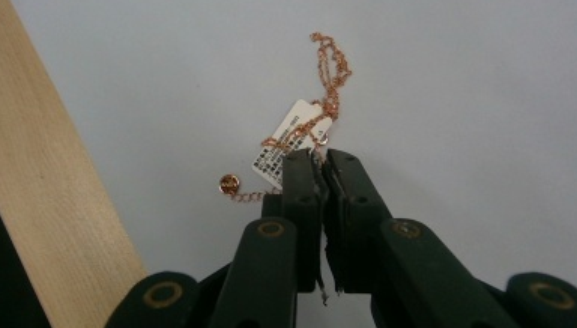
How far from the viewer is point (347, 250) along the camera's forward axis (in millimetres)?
77

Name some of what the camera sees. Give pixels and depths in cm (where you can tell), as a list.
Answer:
- white printed tag [289,139]: 11.9 cm
- thin copper-coloured chain [331,69]

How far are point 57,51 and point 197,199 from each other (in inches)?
3.13

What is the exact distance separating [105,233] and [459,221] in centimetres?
13.8

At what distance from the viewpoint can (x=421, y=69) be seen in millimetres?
119

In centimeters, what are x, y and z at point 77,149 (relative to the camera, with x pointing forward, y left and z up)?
(14.0, 9.0, 0.6)

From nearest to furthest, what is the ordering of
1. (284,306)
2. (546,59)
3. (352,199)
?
(284,306), (352,199), (546,59)

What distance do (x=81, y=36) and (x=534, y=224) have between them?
0.591ft

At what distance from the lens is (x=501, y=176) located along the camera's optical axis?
11.4cm

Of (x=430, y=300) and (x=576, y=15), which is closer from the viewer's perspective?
(x=430, y=300)

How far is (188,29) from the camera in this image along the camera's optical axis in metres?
0.126

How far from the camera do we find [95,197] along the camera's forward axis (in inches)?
5.41

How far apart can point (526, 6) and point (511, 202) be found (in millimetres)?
73

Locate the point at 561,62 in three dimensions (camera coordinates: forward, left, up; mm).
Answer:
(117, -99, 37)

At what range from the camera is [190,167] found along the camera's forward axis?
4.72 inches

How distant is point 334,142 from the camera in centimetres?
11.9

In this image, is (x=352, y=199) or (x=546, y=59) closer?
(x=352, y=199)

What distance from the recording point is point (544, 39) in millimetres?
118
